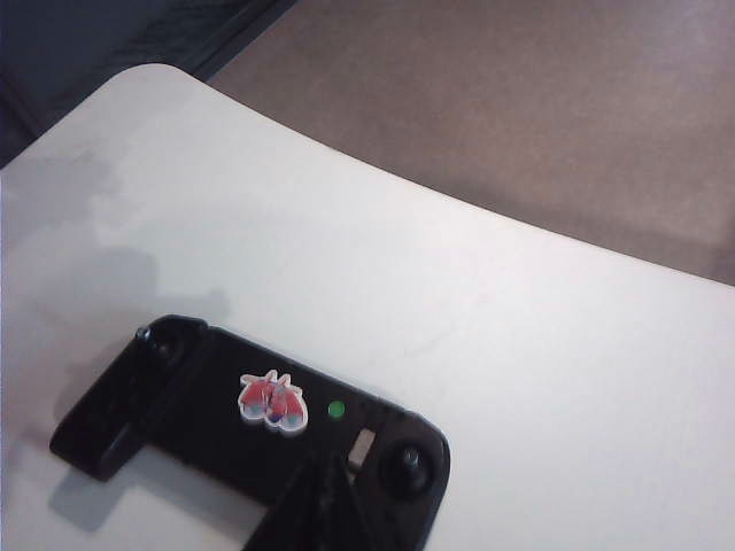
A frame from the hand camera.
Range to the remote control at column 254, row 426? Approximately 30.5 cm.
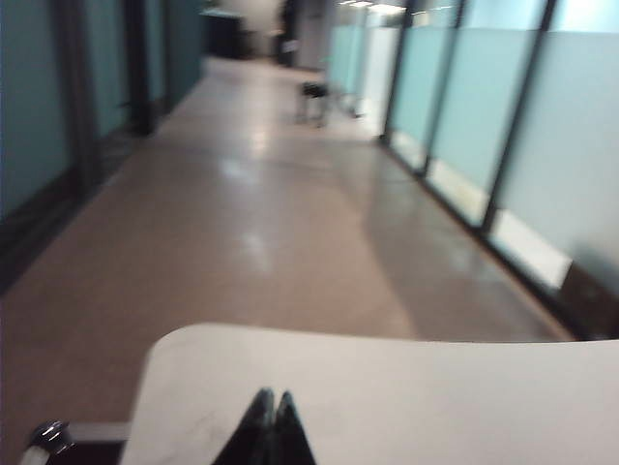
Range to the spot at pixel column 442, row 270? Approximately 239.5 cm.
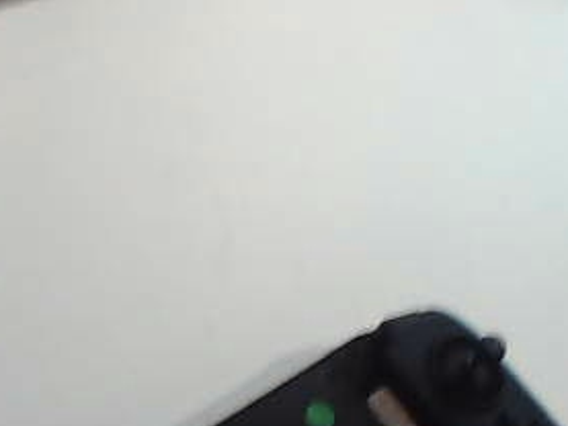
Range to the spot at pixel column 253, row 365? Approximately 34.9 cm.
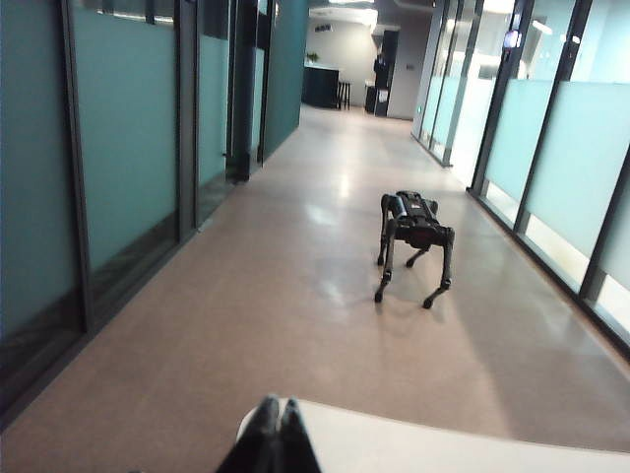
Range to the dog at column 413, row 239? Approximately 231.9 cm.
